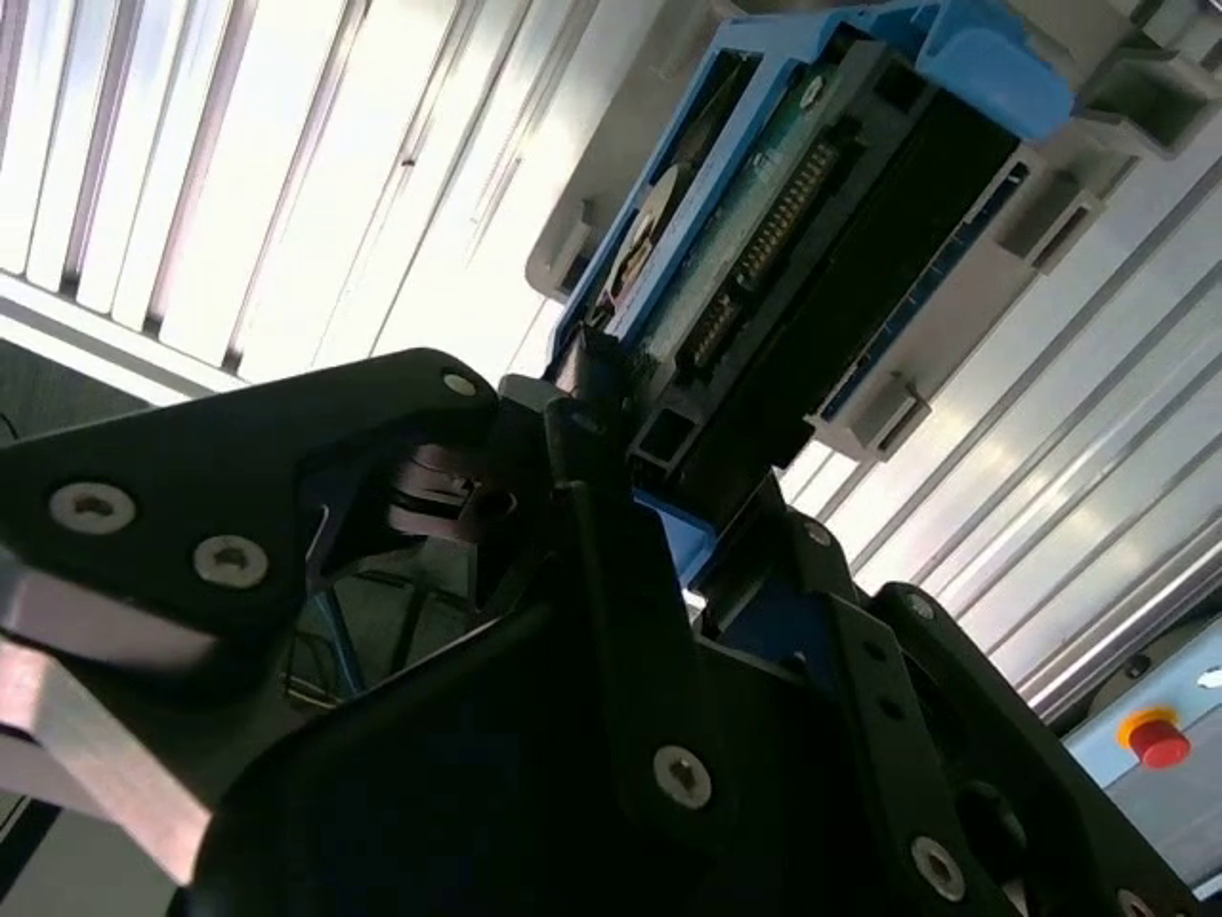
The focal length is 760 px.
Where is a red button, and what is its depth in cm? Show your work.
Pixel: (1159, 746)
Opposite edges: (1146, 723), (1174, 765)
Span in pixels = √((1174 − 1146)² + (765 − 723)²) = 50 px
Real span ≈ 2.9 cm
Depth = focal length × real span / span in pixels = 760 × 2.9 / 50 = 44.1 cm
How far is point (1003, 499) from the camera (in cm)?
42.7
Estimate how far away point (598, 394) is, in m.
0.137
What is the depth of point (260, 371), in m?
0.383
